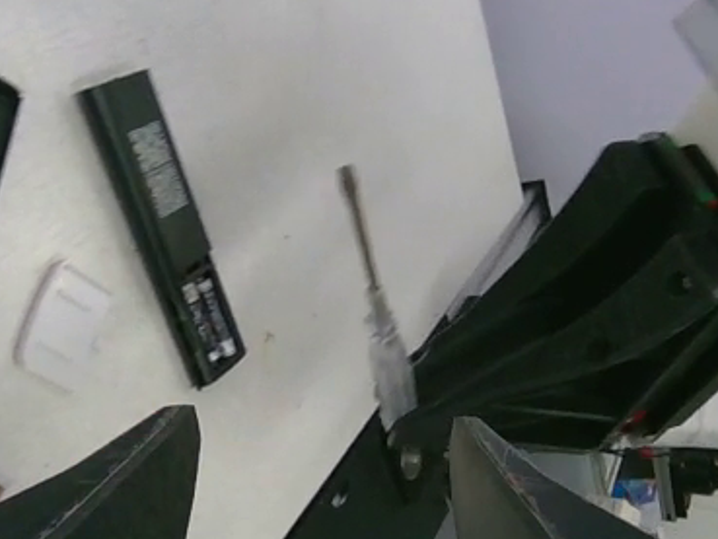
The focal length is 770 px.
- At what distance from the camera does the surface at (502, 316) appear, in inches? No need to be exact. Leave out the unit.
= 10
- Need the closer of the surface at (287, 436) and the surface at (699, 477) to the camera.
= surface at (287, 436)
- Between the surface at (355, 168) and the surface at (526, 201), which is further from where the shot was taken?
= surface at (526, 201)
